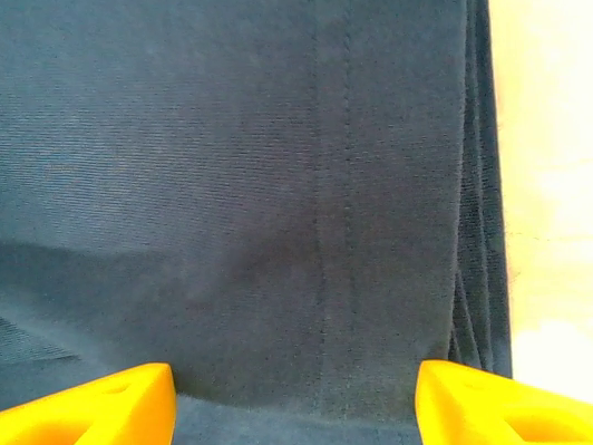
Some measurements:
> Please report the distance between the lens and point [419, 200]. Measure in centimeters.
8.1 centimeters
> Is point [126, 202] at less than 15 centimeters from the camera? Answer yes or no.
yes
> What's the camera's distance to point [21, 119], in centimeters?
10.9 centimeters
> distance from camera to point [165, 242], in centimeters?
10.2 centimeters
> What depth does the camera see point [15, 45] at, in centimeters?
10.5 centimeters
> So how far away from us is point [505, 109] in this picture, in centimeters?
9.0 centimeters
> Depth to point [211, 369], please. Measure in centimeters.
10.4 centimeters
